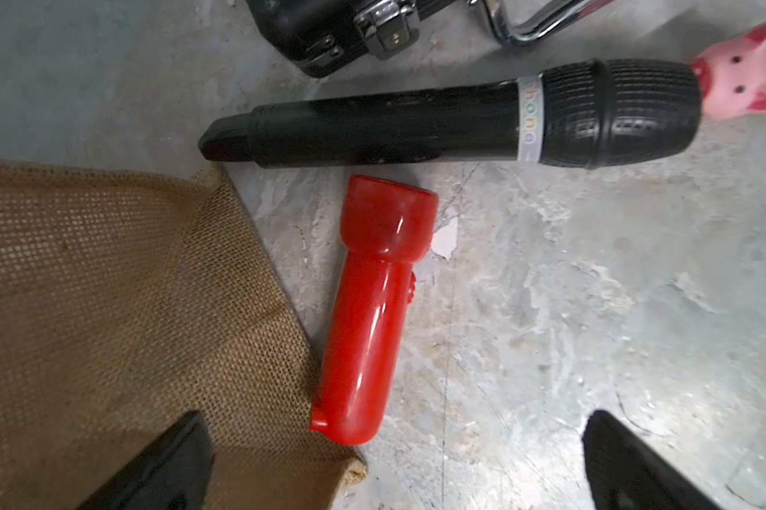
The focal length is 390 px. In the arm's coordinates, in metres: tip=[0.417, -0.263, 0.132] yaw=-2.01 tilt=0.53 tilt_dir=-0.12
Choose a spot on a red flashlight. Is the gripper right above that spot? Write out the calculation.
Red flashlight: pixel (387, 210)
Spot straight below the gripper: (433, 308)
Gap right in the picture ≈ -0.018 m
Gap up in the picture ≈ 0.049 m
Picture right, in the arm's axes = (cos(yaw), sin(yaw)) = (cos(-2.01), sin(-2.01)) = (-0.425, -0.905)
Picture up, in the arm's axes = (-sin(yaw), cos(yaw)) = (0.905, -0.425)
Move = gap right * picture right + gap up * picture up = -0.018 * (-0.425, -0.905) + 0.049 * (0.905, -0.425) = (0.052, -0.005) m
New position = tip + move = (0.417, -0.263) + (0.052, -0.005) = (0.469, -0.268) m
Length of the move = sqrt(0.052^2 + (-0.005)^2) = 0.052 m
Lined up (within 0.02 m)? 0.052 >= 0.02, so no
